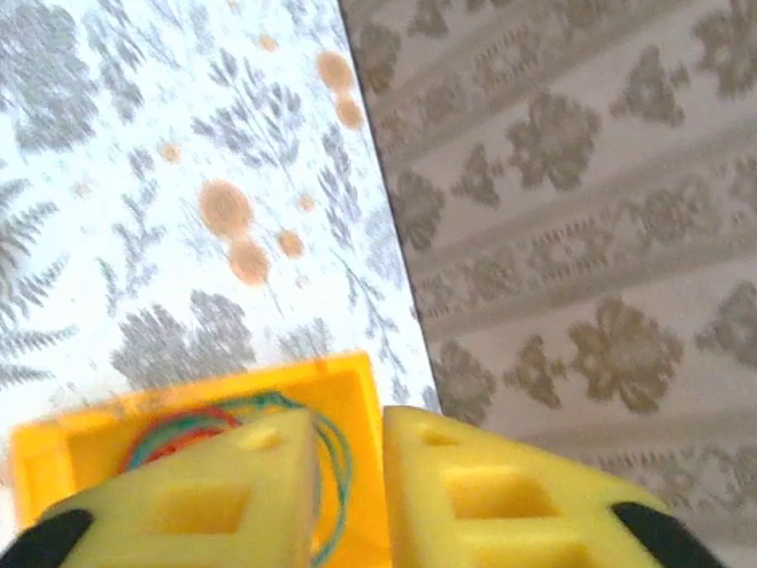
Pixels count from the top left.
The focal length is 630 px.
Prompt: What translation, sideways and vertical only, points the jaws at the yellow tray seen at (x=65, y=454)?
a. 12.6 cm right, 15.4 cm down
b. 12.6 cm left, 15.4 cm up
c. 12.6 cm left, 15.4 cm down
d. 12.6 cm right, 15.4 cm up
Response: c

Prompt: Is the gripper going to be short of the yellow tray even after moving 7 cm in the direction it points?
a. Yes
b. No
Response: a

